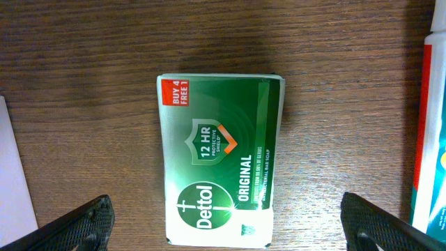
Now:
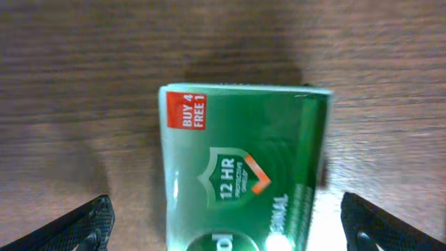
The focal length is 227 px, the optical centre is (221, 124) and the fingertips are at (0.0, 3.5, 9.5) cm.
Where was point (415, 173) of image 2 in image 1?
[371, 147]
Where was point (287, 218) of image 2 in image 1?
[252, 174]
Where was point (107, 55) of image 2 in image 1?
[120, 54]
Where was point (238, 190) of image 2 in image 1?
[214, 151]
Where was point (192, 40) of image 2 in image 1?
[184, 41]
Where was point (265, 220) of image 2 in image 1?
[236, 175]
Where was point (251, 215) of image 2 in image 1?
[225, 170]
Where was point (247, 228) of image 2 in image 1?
[222, 181]
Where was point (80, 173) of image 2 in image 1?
[103, 145]
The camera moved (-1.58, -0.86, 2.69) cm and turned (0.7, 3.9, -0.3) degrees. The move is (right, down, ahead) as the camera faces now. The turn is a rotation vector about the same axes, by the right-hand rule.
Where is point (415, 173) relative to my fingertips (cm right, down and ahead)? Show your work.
Same point in image 1: (371, 147)
Lens distortion: small
With the camera's turn undone = (371, 147) rotated by (-0.7, -3.9, 0.3) degrees = (350, 150)
Shift in x = 350 - 415 = -65 px
Pixels from centre = 350 - 221 = 129 px
Depth = (focal length * move right - pixels from centre * move ahead) / shift = (227 * (-1.58) - 129 * 2.69) / (-65) = (-358.66 - 347.01) / (-65) = -705.67 / (-65) = 10.9 cm
Right of the camera ≈ 9.5 cm
Down from the camera ≈ 2.4 cm
Offset = (right, down, depth) - fingertips = (9.5, 2.4, 10.9) - (0.0, 3.5, 9.5) = (9.5, -1.1, 1.4) cm
Is that point where the fingertips would close? no
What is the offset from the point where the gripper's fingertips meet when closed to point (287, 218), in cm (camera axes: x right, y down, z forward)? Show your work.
Same point in image 1: (252, 174)
Lens distortion: small
With the camera's turn undone = (252, 174) rotated by (-0.7, -3.9, 0.3) degrees = (236, 177)
Shift in x = 236 - 287 = -51 px
Pixels from centre = 236 - 221 = 15 px
Depth = (focal length * move right - pixels from centre * move ahead) / shift = (227 * (-1.58) - 15 * 2.69) / (-51) = (-358.66 - 40.35) / (-51) = -399.01 / (-51) = 7.8 cm
Right of the camera = (x - centre x) * depth / focal length = (287 - 221) * 7.8 / 227 = 2.3 cm
Down from the camera = (y - centre y) * depth / focal length = (218 - 124) * 7.8 / 227 = 3.2 cm
Offset = (right, down, depth) - fingertips = (2.3, 3.2, 7.8) - (0.0, 3.5, 9.5) = (2.3, -0.3, -1.7) cm
Is that point where the fingertips would close? maybe
